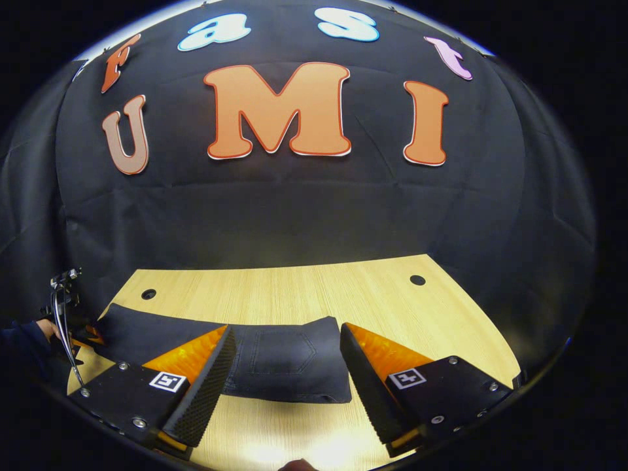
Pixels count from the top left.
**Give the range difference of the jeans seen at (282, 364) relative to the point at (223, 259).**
Estimated -33.8 cm.

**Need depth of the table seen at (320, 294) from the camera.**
Its depth is about 56.0 cm.

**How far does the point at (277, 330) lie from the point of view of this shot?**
Around 40.9 cm.

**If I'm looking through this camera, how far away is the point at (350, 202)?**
58.1 cm or so.

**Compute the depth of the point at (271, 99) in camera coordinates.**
It's about 39.7 cm away.

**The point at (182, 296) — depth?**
Roughly 51.1 cm from the viewpoint.

